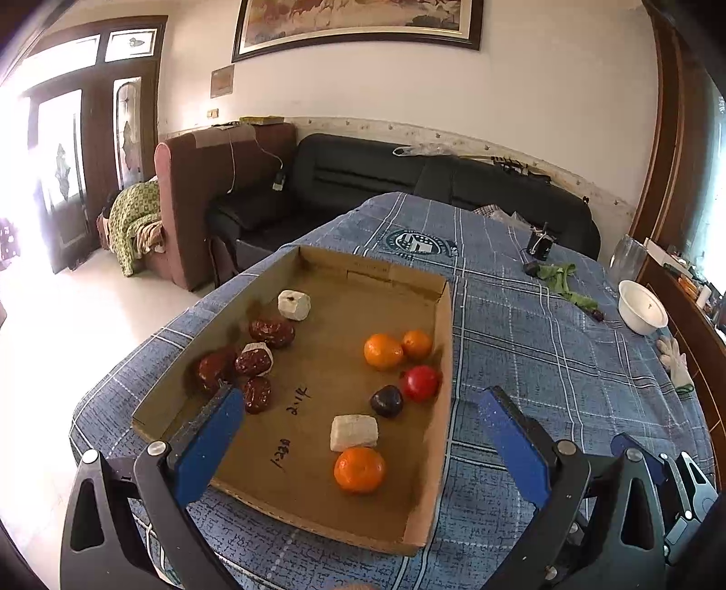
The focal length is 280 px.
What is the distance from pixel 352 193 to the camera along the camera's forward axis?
1428mm

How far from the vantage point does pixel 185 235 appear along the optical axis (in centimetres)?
123.6

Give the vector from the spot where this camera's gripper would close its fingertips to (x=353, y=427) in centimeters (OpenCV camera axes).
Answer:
(-0.5, 4.5, 4.1)

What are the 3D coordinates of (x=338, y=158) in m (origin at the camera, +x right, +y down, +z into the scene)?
(-0.133, -0.838, 1.428)

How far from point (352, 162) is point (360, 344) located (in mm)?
1408

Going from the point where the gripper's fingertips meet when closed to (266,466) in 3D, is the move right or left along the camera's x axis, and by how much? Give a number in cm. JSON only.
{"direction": "left", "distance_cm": 6.5}

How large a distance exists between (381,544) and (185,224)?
1538 mm

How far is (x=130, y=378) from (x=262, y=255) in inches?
42.09

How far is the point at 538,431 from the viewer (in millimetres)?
69

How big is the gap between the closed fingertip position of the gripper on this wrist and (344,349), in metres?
0.13

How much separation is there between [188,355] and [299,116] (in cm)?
195.8

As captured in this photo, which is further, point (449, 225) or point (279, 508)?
point (449, 225)

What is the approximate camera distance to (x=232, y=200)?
1.27m

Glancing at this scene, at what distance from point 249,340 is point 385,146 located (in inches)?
56.62

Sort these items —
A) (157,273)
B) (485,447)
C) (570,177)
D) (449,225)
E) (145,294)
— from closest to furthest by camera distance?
(485,447)
(449,225)
(570,177)
(145,294)
(157,273)

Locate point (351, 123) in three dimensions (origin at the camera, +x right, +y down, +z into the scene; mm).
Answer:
(-62, -1153, 1495)

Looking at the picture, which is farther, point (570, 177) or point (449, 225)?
point (570, 177)

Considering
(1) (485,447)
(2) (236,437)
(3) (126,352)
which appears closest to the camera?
(2) (236,437)

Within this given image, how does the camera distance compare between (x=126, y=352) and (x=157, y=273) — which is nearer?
(x=126, y=352)

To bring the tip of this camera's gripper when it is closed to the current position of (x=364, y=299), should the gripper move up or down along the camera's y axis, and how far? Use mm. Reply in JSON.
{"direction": "up", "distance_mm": 42}

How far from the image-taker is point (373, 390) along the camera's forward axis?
0.749 feet

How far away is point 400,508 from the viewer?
0.489 ft

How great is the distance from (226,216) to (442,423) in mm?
1376

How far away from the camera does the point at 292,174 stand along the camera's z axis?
1.52 m

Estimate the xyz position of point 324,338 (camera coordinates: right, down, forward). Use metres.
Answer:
(-0.036, 0.032, 0.271)

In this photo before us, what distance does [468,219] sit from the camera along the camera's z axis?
654mm

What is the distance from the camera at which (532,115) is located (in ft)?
3.47
